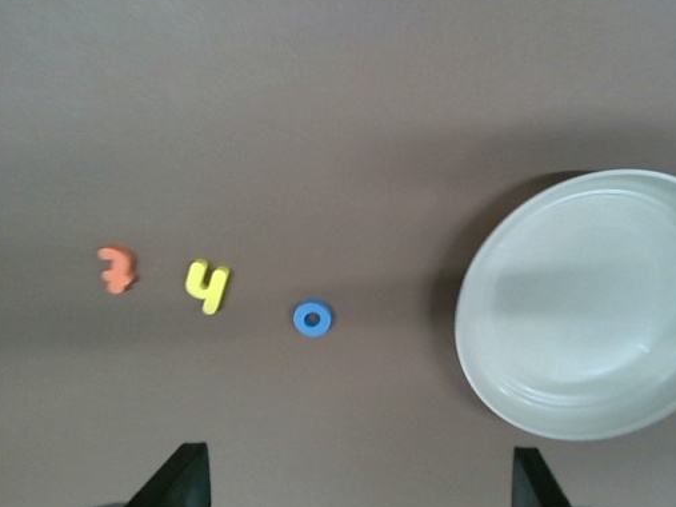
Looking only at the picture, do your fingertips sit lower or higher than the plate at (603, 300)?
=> Lower
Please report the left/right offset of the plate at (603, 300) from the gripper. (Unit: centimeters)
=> Right 15.6 centimeters
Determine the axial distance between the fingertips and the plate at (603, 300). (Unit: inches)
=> 7.8 inches
